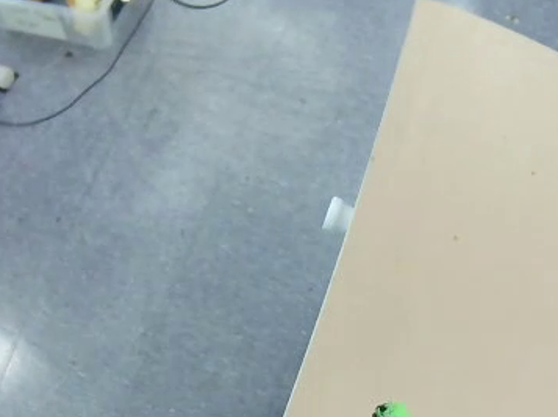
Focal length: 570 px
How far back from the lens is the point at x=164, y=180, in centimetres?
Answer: 140 centimetres or so.
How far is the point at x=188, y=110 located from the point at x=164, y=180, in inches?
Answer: Roughly 8 inches in a straight line.
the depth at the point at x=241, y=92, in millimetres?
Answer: The point at x=241, y=92 sits about 1515 millimetres away.
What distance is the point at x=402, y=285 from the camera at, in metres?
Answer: It's roughly 0.39 metres from the lens.
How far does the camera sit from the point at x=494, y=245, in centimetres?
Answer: It's roughly 41 centimetres from the lens.
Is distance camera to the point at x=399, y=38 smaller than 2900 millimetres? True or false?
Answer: true
